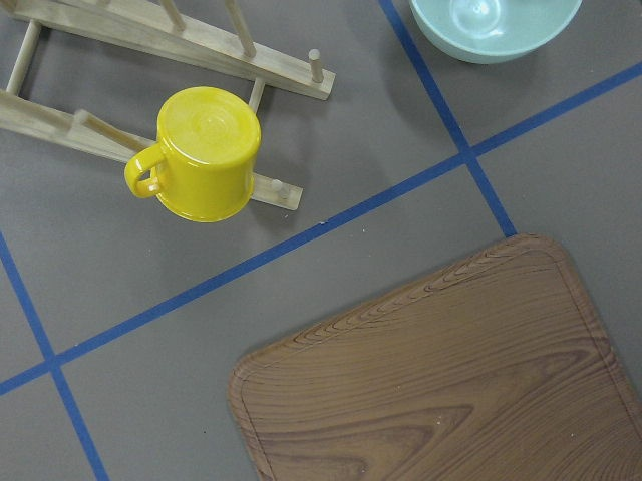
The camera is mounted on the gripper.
Can you tell how far the point at (547,408) is from the camera (mm)? Tell me briefly.
I'd say 365 millimetres.
Camera-to-point at (528,153) range (mm)? Tell me briefly.
The depth is 394 millimetres.
what is distance of the point at (473,24) to the camera
In mm, please. Tell me briefly.
Looks like 395 millimetres.
How far away from the viewer does the point at (33,444) sit (mm)? Tell me briefly.
The camera is 399 millimetres from the point at (33,444).
Let me know the depth of the point at (403,287). In mm, please. Tell me briefly.
Estimated at 385 millimetres.
